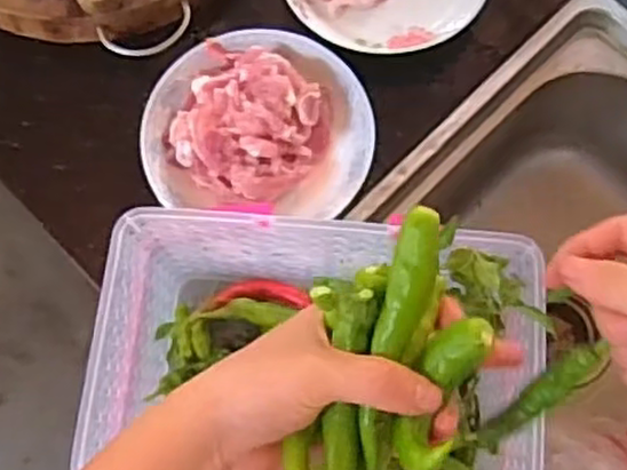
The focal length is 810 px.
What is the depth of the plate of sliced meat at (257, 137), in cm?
63.1
